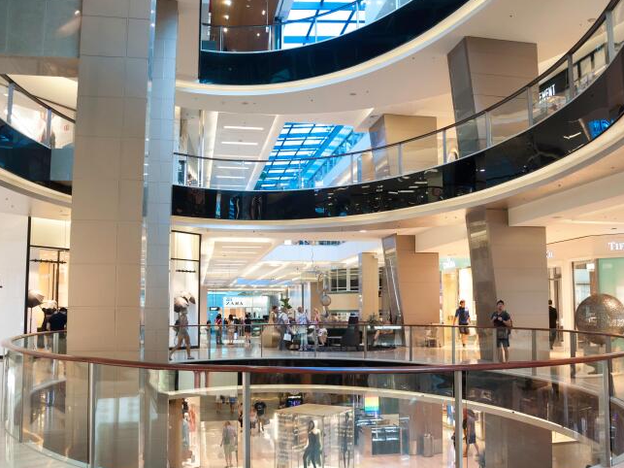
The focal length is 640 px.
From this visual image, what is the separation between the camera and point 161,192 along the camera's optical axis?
1354cm

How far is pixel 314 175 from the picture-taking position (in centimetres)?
2001

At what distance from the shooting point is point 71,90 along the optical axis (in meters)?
19.5

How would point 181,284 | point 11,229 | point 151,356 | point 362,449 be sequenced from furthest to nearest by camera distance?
point 181,284 → point 11,229 → point 151,356 → point 362,449

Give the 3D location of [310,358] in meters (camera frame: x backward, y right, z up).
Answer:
(-17.84, -0.05, -3.48)

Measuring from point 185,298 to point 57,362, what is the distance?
544 inches

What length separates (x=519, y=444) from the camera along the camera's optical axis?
743 cm

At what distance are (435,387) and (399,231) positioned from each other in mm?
17696

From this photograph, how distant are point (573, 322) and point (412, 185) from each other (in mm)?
9569

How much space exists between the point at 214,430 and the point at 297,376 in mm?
972

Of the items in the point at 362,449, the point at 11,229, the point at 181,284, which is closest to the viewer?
the point at 362,449

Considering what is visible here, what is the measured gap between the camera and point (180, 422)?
5615mm

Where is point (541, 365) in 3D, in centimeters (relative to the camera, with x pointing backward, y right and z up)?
(-527, 192, -110)

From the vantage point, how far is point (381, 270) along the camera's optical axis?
120ft

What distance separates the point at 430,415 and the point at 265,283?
55206 millimetres

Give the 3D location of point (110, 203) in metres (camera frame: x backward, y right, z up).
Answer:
(-7.44, -2.32, 0.35)

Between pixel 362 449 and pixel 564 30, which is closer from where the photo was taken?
pixel 362 449

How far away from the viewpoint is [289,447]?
5.18m

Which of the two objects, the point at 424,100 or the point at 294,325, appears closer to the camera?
the point at 294,325

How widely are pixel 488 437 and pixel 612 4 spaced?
19.8 ft

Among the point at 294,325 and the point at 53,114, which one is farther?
the point at 294,325

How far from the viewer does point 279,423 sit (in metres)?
5.17

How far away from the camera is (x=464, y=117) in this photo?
15.2m
